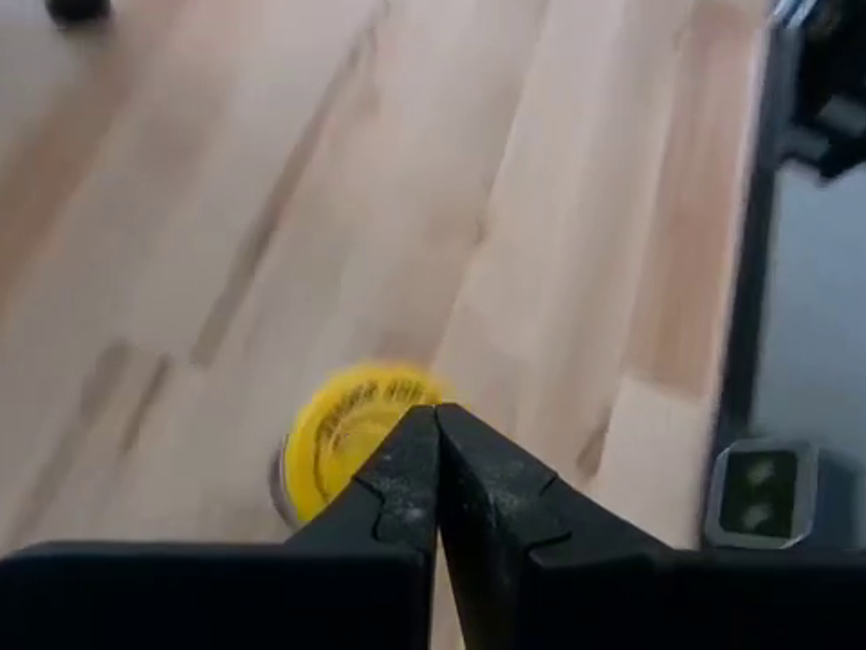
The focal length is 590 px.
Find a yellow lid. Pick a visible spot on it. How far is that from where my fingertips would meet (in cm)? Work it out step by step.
Where the fingertips would meet: pixel (427, 432), depth ~ 11.0 cm
Yellow lid: pixel (352, 414), depth ~ 14.1 cm
Ahead = object depth - fingertip depth = 14.1 - 11.0 = 3.1 cm
Right of the fingertips ~ -1.5 cm
Down from the fingertips ~ 0.1 cm
Total distance = sqrt(ahead**2 + right**2 + down**2) = sqrt(3.1**2 + (-1.5)**2 + 0.1**2) = 3.4 cm
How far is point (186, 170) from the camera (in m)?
0.268
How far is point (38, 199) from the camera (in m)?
0.251
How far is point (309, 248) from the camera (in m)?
0.269
